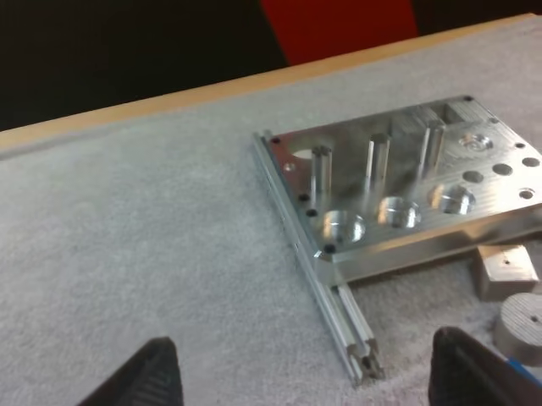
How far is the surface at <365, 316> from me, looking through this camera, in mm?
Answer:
440 mm
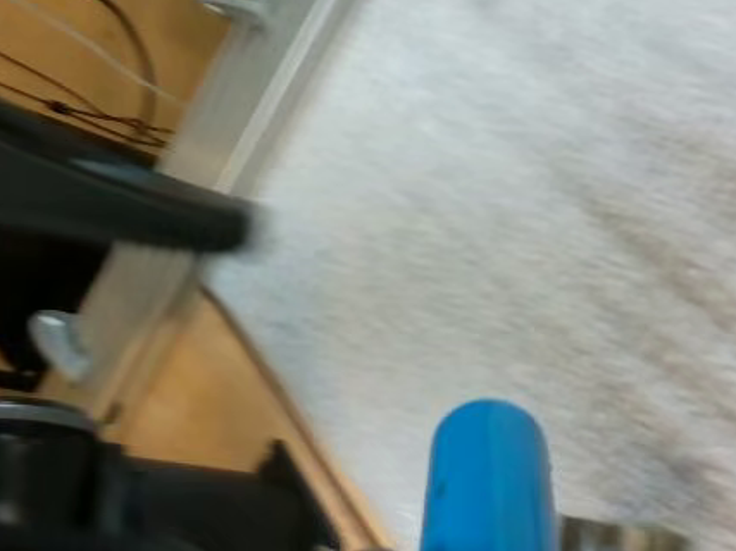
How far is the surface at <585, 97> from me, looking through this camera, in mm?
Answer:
401 mm
